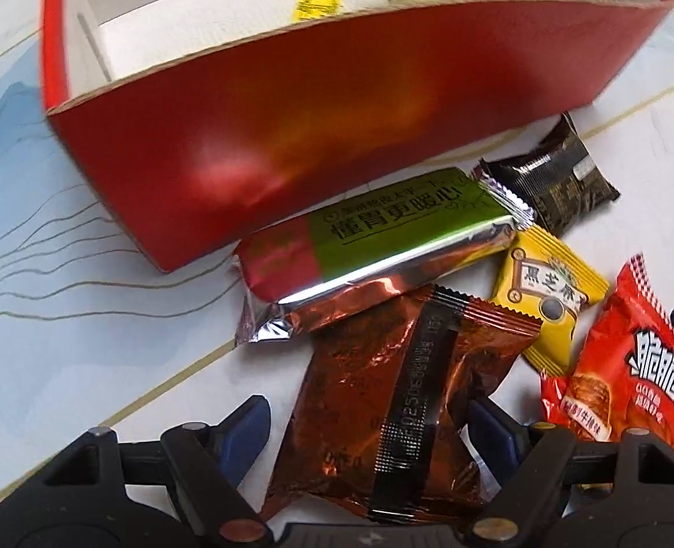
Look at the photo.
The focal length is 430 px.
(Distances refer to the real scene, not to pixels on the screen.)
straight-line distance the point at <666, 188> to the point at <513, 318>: 0.196 m.
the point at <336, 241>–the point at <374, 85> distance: 0.061 m.
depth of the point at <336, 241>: 0.162 m.
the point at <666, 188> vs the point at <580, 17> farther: The point at <666, 188>.
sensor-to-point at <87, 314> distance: 0.169 m.
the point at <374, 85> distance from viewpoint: 0.124 m.
